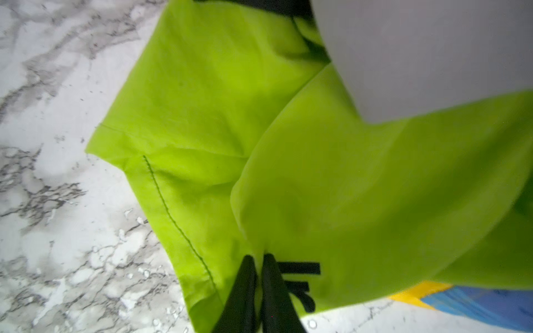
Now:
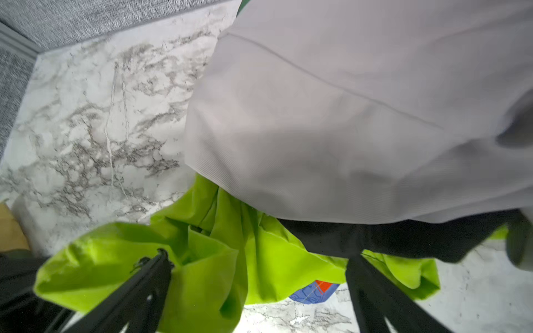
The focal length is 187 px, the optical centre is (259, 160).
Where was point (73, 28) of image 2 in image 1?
out of view
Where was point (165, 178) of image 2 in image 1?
[63, 223]
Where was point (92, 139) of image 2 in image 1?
out of view
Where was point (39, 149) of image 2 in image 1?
out of view
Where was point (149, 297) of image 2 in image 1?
on the gripper
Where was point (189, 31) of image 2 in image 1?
out of view
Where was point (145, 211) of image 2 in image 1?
[42, 300]
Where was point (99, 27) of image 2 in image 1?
out of view
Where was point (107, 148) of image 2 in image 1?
out of view
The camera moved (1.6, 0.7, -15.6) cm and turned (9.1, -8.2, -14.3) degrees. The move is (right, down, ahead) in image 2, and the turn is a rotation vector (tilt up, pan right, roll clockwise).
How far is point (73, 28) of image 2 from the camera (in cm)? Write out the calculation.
Match in image 1: out of view, so can't triangulate
Depth ~ 50.8 cm
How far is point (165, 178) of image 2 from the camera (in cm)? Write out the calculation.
Match in image 1: (63, 223)
Lens distortion: small
Corrected for the turn = (63, 223) rotated by (-9.1, 8.2, 14.3) degrees = (94, 203)
Shift in x = 94 - 165 = -71 px
Pixels from centre = 94 - 259 = -165 px
Depth = (focal length * move right - pixels from centre * move ahead) / shift = (187 * 1.6 - (-165) * (-15.6)) / (-71) = (299.2 - 2574) / (-71) = -2274.8 / (-71) = 32.0 cm
